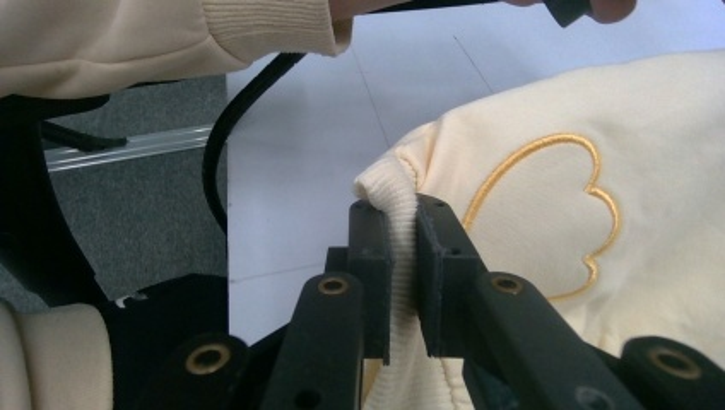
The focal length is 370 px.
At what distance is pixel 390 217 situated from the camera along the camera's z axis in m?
0.103

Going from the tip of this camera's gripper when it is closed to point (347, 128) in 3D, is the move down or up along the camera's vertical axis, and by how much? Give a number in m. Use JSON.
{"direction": "up", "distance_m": 0.061}

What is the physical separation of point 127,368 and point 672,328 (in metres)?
0.301

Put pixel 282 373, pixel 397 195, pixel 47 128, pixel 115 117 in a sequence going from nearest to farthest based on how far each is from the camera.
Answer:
pixel 282 373
pixel 397 195
pixel 47 128
pixel 115 117

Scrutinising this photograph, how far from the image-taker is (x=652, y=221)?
18.1 centimetres

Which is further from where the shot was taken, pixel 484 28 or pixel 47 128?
pixel 47 128

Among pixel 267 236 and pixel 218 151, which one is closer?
pixel 267 236

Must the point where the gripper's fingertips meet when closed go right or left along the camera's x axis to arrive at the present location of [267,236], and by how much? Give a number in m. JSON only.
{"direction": "left", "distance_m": 0.061}

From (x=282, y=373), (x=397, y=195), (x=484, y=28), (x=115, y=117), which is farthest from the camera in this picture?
(x=115, y=117)

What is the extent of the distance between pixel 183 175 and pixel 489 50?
97.6cm

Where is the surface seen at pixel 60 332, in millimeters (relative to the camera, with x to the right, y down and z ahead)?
(-210, 89, 258)

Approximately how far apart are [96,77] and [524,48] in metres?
0.312

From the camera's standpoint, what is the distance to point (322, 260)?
20.0 cm

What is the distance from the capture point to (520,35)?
0.324m

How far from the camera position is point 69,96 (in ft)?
0.698

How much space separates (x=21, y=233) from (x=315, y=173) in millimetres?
252

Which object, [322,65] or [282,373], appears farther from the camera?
[322,65]

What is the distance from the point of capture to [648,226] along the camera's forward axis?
7.09 inches

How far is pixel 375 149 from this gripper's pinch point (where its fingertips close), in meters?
0.142

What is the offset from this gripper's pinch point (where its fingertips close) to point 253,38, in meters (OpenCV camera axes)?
(-0.063, -0.092, 0.074)

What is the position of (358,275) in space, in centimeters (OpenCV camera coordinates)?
(-0.1, 1.5, 8.0)

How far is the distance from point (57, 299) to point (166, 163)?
0.807 metres

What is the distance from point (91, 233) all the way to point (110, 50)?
0.970 m

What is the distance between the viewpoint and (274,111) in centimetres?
26.7

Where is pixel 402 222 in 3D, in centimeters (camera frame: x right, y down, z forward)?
(1.1, 0.5, 10.1)

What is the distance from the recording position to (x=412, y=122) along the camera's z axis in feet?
0.859

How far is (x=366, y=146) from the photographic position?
248 millimetres
